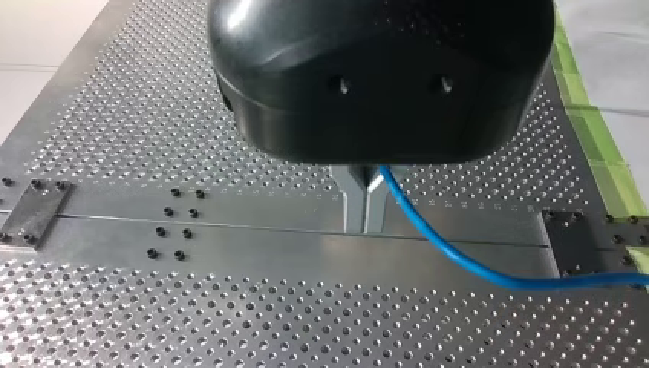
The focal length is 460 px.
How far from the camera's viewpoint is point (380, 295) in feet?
1.610

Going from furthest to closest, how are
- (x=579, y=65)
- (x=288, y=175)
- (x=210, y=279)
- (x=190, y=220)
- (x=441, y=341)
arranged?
(x=579, y=65)
(x=288, y=175)
(x=190, y=220)
(x=210, y=279)
(x=441, y=341)

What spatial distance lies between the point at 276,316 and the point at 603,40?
767 millimetres

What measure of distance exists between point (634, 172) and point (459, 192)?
24.2 cm

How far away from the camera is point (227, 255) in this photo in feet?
1.703

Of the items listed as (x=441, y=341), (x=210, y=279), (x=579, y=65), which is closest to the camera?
(x=441, y=341)

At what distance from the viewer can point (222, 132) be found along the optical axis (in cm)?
65.1

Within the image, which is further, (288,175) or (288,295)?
(288,175)

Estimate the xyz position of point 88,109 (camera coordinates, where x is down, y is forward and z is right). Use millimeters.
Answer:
(-129, 676, -350)

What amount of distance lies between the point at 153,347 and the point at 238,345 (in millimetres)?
80

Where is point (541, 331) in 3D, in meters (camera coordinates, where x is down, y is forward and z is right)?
(0.134, 0.469, 0.212)

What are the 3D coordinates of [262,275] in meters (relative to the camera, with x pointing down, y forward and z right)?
(0.083, 0.503, -0.073)

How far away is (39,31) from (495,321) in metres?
0.912

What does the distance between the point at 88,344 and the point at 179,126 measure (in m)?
0.318

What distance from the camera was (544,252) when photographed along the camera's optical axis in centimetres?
53.1

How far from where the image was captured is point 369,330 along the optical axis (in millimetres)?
468

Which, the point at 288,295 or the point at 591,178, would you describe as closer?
the point at 288,295

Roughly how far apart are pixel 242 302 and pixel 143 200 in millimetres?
194

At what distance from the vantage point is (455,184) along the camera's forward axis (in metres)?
0.595

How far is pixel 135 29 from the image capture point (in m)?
0.815

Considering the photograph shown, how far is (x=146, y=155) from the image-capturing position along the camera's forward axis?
618 millimetres

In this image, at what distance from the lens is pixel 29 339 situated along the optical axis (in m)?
0.452
